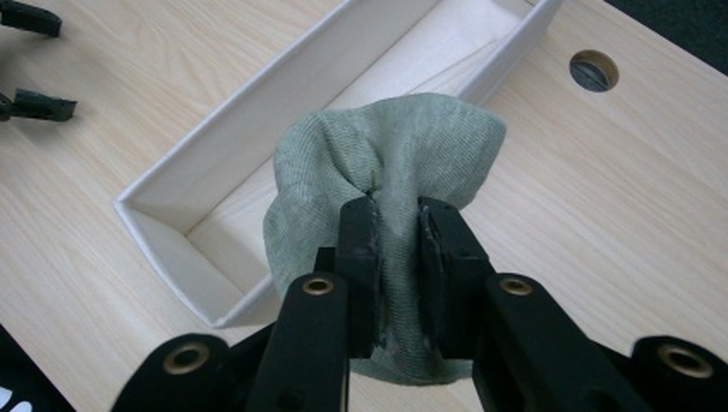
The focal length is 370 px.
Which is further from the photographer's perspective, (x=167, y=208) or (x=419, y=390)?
(x=419, y=390)

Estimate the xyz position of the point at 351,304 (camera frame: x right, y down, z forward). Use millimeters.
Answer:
(-2, 20, 76)

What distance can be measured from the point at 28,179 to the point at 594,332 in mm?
490

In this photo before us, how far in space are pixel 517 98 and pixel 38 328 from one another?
0.45m

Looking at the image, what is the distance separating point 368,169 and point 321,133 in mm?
19

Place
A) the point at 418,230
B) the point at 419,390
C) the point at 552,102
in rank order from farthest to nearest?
1. the point at 552,102
2. the point at 419,390
3. the point at 418,230

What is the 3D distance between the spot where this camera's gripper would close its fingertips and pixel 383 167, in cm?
2.1

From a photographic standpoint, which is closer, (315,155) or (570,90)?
(315,155)

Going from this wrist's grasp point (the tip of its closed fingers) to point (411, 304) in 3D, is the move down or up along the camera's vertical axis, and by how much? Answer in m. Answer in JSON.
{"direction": "down", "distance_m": 0.018}

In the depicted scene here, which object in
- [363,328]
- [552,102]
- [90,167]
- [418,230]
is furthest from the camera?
[552,102]

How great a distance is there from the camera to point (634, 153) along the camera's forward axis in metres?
0.34

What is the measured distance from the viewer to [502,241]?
31.5 cm

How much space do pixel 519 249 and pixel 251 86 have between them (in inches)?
9.61

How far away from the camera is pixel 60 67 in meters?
0.36

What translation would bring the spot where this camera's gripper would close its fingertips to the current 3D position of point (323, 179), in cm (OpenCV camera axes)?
(-2.1, -1.5, 0.5)

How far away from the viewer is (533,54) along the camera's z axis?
0.37 metres

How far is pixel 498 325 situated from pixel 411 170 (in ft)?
0.18

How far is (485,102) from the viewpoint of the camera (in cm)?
35.0

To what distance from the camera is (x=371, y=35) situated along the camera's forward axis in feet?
1.02

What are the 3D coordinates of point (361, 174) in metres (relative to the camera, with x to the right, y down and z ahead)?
(-0.001, -0.010, 0.125)

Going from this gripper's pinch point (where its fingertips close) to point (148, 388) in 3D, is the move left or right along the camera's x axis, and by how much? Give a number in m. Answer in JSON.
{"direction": "left", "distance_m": 0.039}

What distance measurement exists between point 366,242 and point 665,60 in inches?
17.64

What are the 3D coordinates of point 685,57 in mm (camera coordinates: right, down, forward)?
(326, -150, 375)

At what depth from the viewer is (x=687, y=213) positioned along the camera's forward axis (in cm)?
32.7

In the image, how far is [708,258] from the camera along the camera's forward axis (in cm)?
31.6

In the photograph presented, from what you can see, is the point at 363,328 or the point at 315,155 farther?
the point at 315,155

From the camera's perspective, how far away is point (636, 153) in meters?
0.34
